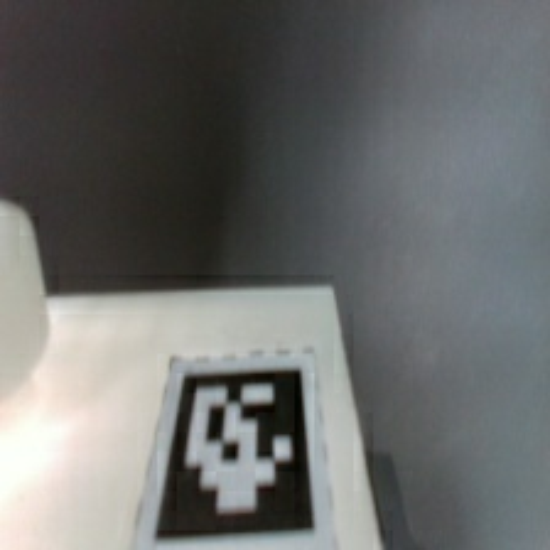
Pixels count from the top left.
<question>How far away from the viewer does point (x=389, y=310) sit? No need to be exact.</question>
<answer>14 centimetres</answer>
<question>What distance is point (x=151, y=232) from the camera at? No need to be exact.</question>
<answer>12 centimetres</answer>
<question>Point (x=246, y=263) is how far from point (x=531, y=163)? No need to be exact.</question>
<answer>10 centimetres</answer>
